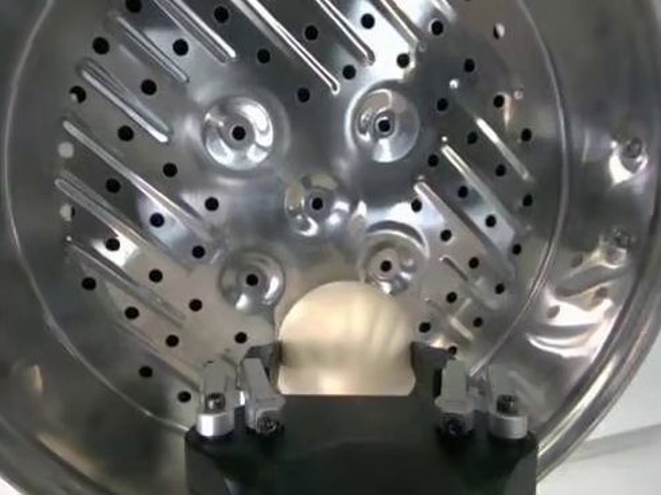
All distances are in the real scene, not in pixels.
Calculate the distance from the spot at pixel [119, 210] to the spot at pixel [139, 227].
I get 1.2 cm.

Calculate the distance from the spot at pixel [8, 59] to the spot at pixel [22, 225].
I get 6.6 cm.

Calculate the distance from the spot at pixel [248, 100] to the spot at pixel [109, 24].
I get 6.4 cm.

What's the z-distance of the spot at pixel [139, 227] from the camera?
20.7 cm, roughly.

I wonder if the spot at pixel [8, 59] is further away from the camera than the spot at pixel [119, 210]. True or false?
false

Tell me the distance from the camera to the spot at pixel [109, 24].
Looks like 18.4 cm.

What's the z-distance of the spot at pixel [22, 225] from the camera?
18.6 cm.

